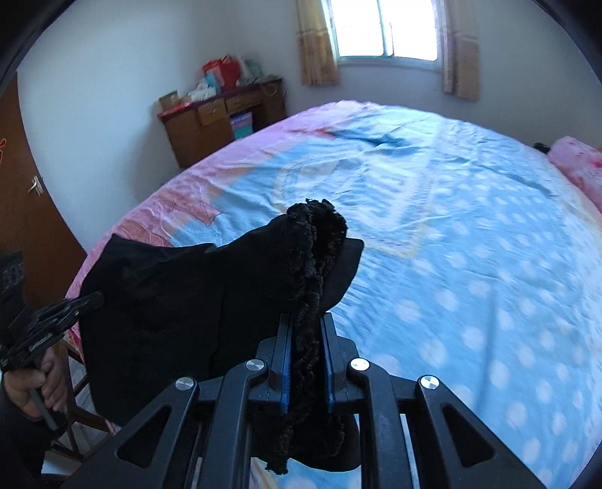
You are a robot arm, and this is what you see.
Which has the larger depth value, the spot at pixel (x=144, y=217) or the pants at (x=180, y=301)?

spot at pixel (x=144, y=217)

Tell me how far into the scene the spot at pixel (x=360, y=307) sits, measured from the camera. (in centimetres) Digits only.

25.4

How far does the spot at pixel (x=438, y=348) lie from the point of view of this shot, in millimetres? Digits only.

201

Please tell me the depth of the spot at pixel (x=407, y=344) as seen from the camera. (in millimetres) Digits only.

213

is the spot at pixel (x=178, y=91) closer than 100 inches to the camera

Yep.

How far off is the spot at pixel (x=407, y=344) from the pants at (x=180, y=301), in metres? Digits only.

0.220

